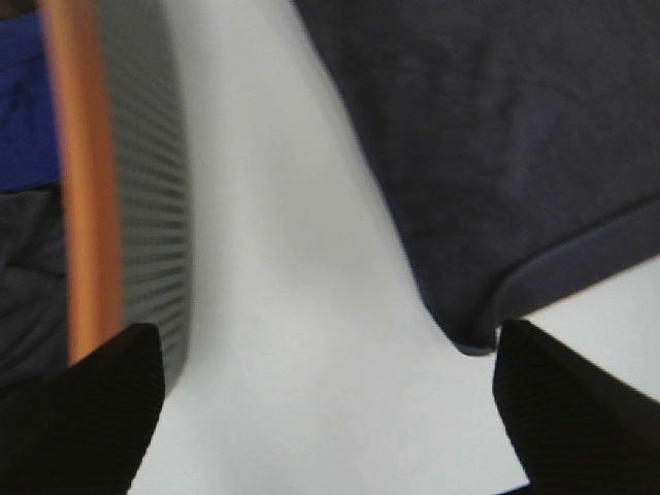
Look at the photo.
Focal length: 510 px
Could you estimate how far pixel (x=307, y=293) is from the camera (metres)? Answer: The range from the camera to pixel (x=307, y=293) is 0.393 m.
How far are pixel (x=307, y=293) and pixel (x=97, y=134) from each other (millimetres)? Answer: From pixel (x=307, y=293) to pixel (x=97, y=134) it is 214 mm.
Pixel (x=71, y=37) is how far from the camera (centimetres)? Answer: The z-distance from the camera to pixel (x=71, y=37) is 21.4 cm.
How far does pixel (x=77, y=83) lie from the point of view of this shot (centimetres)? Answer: The depth of pixel (x=77, y=83) is 21.0 cm.
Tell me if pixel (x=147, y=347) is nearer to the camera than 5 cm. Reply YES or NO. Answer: NO
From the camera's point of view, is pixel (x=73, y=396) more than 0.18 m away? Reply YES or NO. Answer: NO
